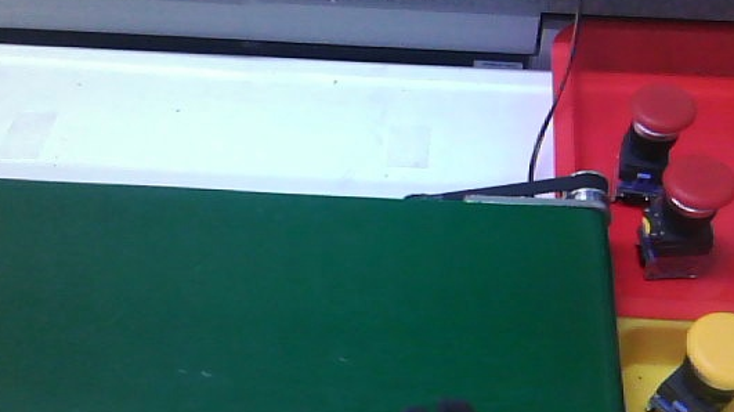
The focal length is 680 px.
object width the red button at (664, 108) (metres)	0.04
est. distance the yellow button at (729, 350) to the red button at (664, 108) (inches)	6
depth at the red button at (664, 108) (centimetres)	40
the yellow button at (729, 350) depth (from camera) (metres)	0.31
